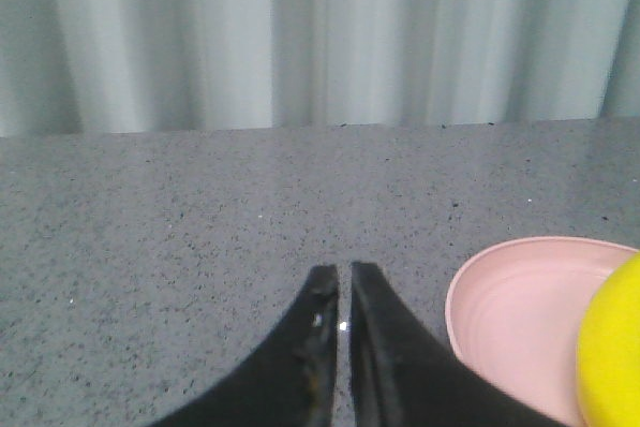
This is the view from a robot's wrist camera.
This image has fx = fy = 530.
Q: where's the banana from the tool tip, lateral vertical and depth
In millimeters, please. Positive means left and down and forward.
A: [-128, 109, 86]
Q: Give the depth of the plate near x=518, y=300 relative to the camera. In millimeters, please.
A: 349
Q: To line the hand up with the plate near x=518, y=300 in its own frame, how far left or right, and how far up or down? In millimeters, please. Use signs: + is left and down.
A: [-118, 127]
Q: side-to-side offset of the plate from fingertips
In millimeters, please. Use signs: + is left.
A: -118
